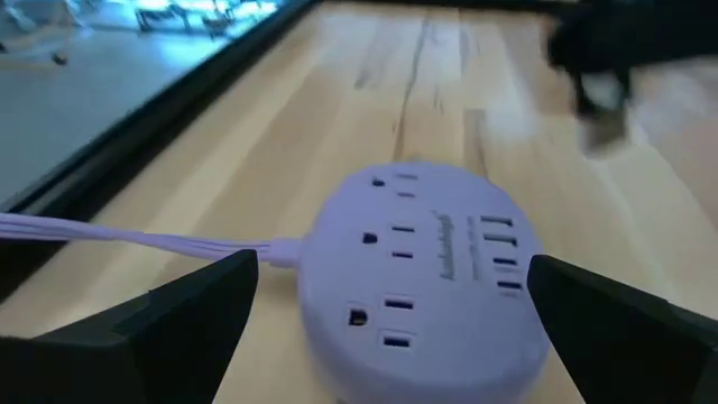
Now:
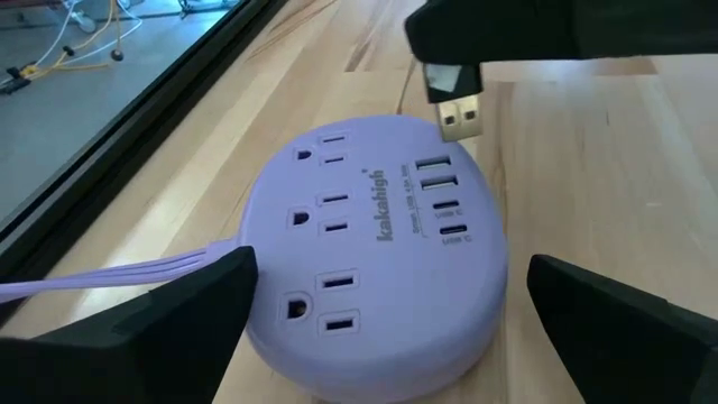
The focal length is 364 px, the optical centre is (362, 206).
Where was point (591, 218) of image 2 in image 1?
[551, 197]
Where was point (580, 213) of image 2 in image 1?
[543, 194]
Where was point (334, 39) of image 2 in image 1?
[341, 62]
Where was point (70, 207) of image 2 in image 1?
[117, 163]
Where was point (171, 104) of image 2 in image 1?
[201, 93]
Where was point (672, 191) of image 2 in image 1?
[601, 184]
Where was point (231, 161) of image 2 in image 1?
[263, 142]
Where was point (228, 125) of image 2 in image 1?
[255, 115]
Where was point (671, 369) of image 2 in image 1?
on the gripper
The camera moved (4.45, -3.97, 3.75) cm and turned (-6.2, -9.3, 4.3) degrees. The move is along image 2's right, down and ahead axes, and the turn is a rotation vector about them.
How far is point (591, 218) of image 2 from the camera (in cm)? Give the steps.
In image 1: (551, 197)
Lens distortion: small
Without the rotation = (551, 197) rotated by (6.2, 9.3, -4.3) degrees = (634, 136)
Disparity in y = 136 − 218 = -82 px
Pixels from centre = 136 − 206 = -70 px
Depth = (focal length × move down − pixels from centre × move ahead) / disparity = (364 × (-3.97) − (-70) × 3.75) / (-82) = (-1445.08 − (-262.5)) / (-82) = -1182.58 / (-82) = 14.4 cm
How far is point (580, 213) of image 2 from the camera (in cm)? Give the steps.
In image 1: (543, 194)
Lens distortion: small
Without the rotation = (543, 194) rotated by (6.2, 9.3, -4.3) degrees = (624, 133)
Disparity in y = 133 − 213 = -80 px
Pixels from centre = 133 − 206 = -73 px
Depth = (focal length × move down − pixels from centre × move ahead) / disparity = (364 × (-3.97) − (-73) × 3.75) / (-80) = (-1445.08 − (-273.75)) / (-80) = -1171.33 / (-80) = 14.6 cm
